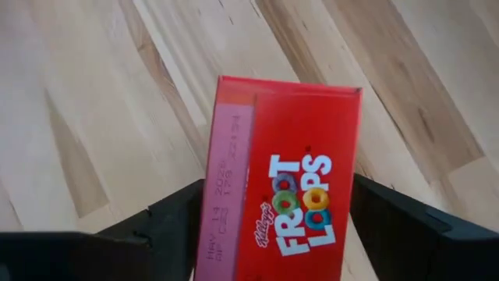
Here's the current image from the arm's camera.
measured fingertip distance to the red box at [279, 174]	3.7 centimetres.
